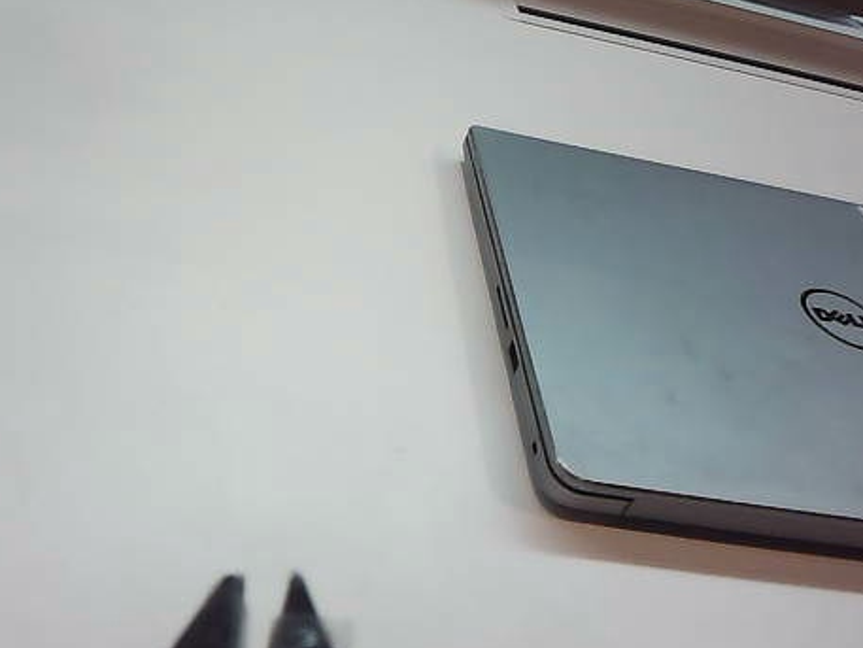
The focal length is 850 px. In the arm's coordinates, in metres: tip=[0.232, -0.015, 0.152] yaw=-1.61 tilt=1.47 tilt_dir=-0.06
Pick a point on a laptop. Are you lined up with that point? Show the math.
Laptop: at (720, 341)
Going straight down, the gripper lands: below the picture
Offset right in the picture ~ 0.185 m
Offset up in the picture ~ 0.215 m
Picture right, in the arm's axes = (cos(yaw), sin(yaw)) = (cos(-1.61), sin(-1.61)) = (-0.039, -0.999)
Picture up, in the arm's axes = (-sin(yaw), cos(yaw)) = (0.999, -0.039)
Move = offset right * picture right + offset up * picture up = 0.185 * (-0.039, -0.999) + 0.215 * (0.999, -0.039) = (0.208, -0.193) m
Goal = tip + move = (0.232, -0.015) + (0.208, -0.193) = (0.440, -0.208) m
Length of the move = sqrt(0.208**2 + (-0.193)**2) = 0.284 m
Lined up (within 0.02 m)? 0.284 >= 0.02, so no
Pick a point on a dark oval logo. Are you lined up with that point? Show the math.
Dark oval logo: at (833, 312)
Going straight down, the gripper lands: below the picture
Offset right in the picture ~ 0.252 m
Offset up in the picture ~ 0.252 m
Picture right, in the arm's axes = (cos(yaw), sin(yaw)) = (cos(-1.61), sin(-1.61)) = (-0.039, -0.999)
Picture up, in the arm's axes = (-sin(yaw), cos(yaw)) = (0.999, -0.039)
Move = offset right * picture right + offset up * picture up = 0.252 * (-0.039, -0.999) + 0.252 * (0.999, -0.039) = (0.242, -0.262) m
Goal = tip + move = (0.232, -0.015) + (0.242, -0.262) = (0.474, -0.277) m
Length of the move = sqrt(0.242**2 + (-0.262)**2) = 0.357 m
Lined up (within 0.02 m)? 0.357 >= 0.02, so no
